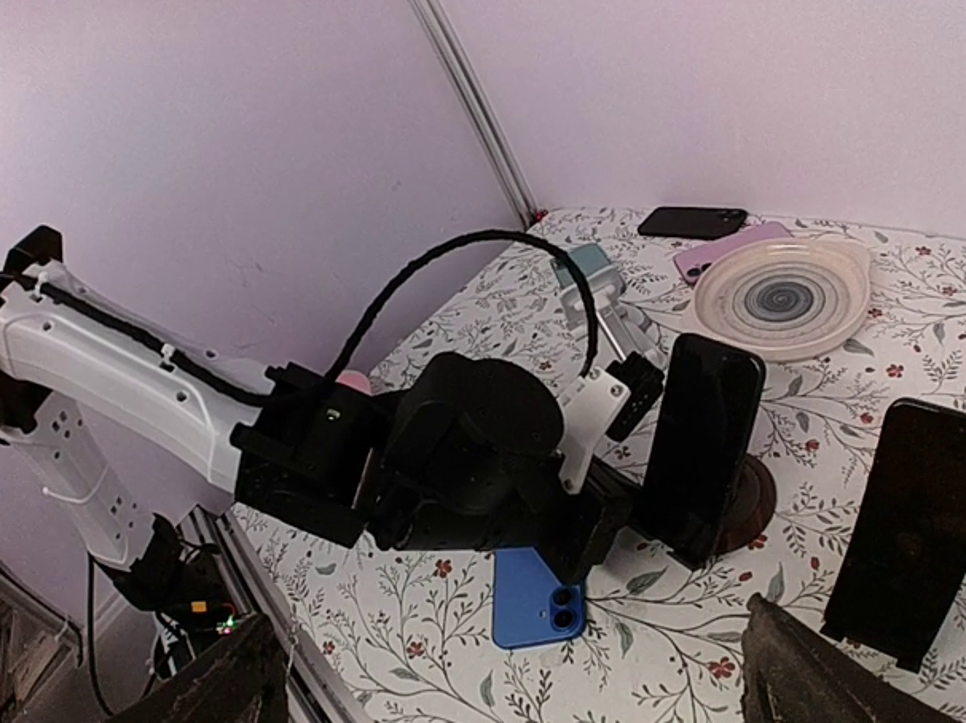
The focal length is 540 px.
Input: Tell me how much farther the gripper must advance to line up with the black phone located at (941, 459). Measure in m.
Output: ~0.103m.
Input: How far does the arm still need to advance before the fingertips are even with the blue phone located at (537, 610) (m)?
Output: ~0.196m.
Input: Does the black phone located at (941, 459) appear on the right-hand side relative to the gripper? (Y/N)
Output: Y.
Input: Relative to my fingertips, how far to the side is the blue phone located at (537, 610) (m)?
Output: Right 0.023m.
